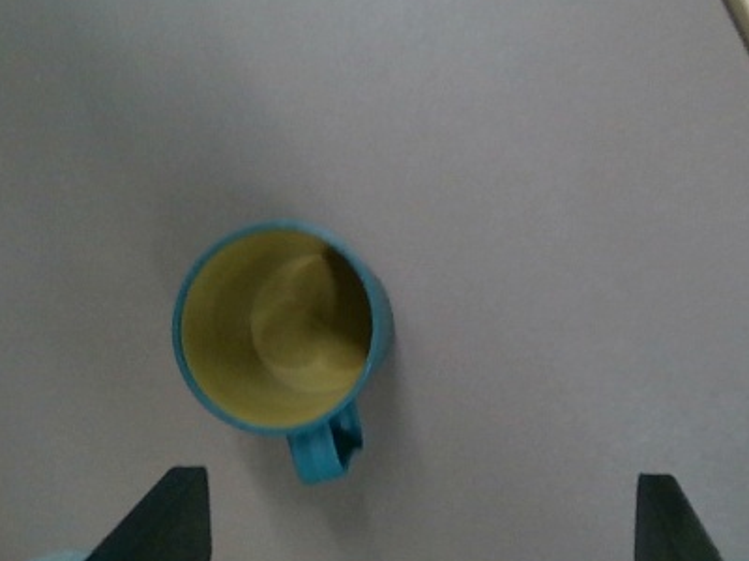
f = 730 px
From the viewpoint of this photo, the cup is 0.380 metres away.
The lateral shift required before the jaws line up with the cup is 0.090 metres to the left.
